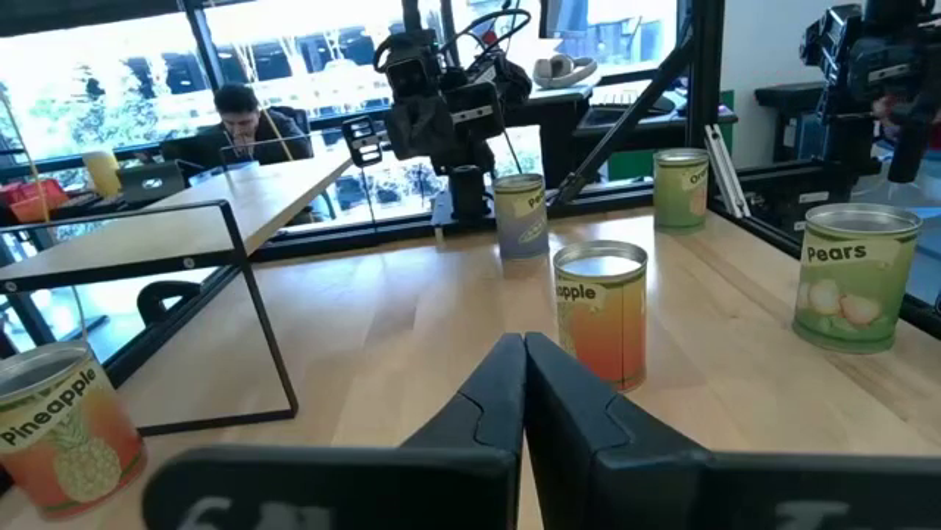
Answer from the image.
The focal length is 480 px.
**how far forward along the gripper's axis is the green can seen at 860,236 relative to the finger tips**
221 millimetres

**If we only count the gripper's forward direction, how far is the orange can seen at 74,455 from the fingertips?**
150 millimetres

**How far above or below the gripper's pointing line is the orange can seen at 74,455 in the wrist camera image?**
163 millimetres down

**Is the orange can seen at 74,455 leftward or rightward of the gripper?**
left

